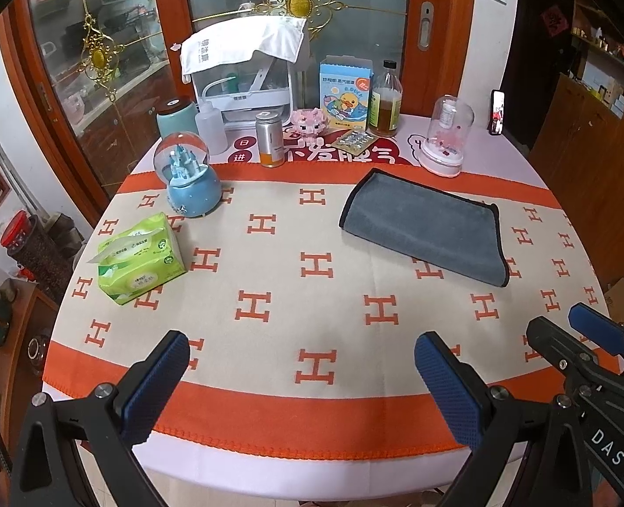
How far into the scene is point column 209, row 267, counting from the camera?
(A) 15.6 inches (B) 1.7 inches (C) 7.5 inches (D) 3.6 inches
A
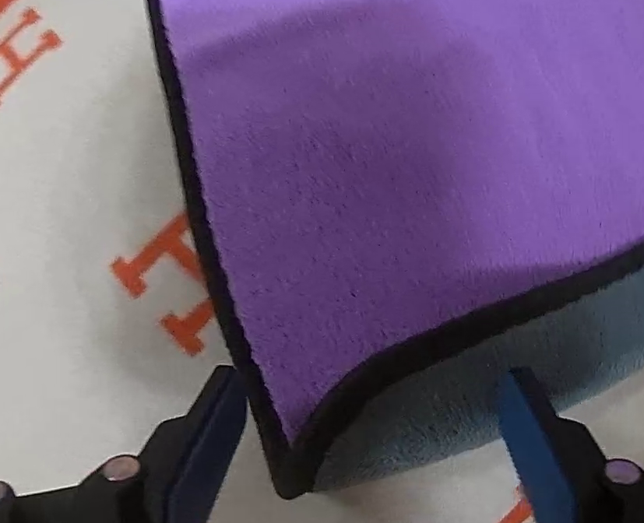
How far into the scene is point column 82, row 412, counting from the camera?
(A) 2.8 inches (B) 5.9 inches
B
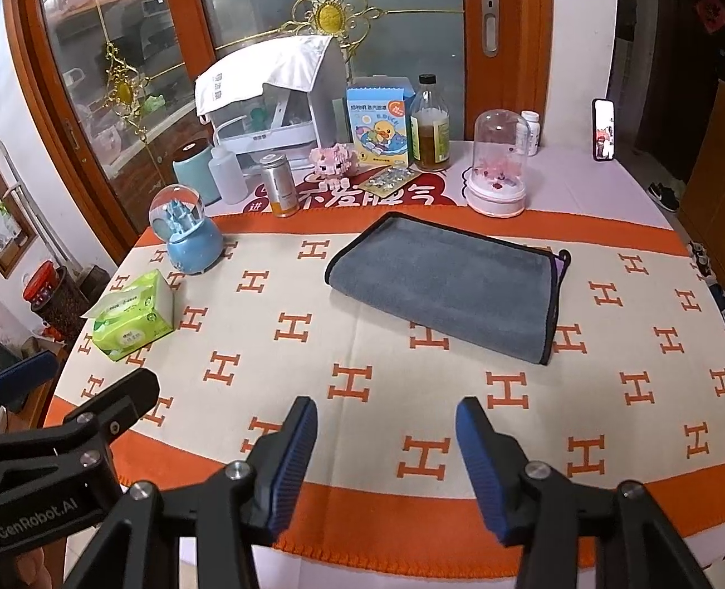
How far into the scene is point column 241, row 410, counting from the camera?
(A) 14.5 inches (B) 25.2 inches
A
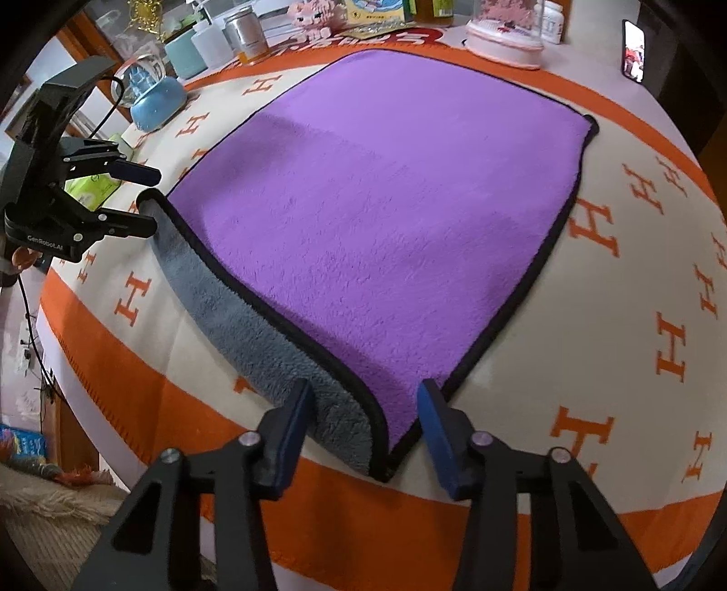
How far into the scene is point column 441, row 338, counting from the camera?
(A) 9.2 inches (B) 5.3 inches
B
